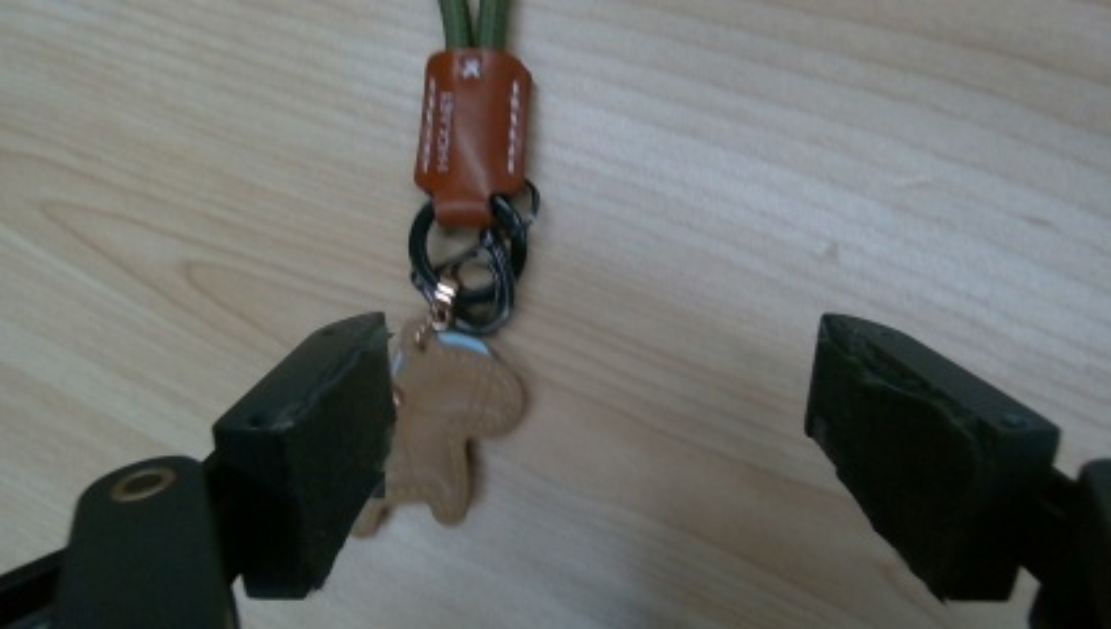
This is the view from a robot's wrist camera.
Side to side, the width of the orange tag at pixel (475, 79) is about 2 centimeters.
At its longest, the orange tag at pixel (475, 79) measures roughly 4 centimeters.
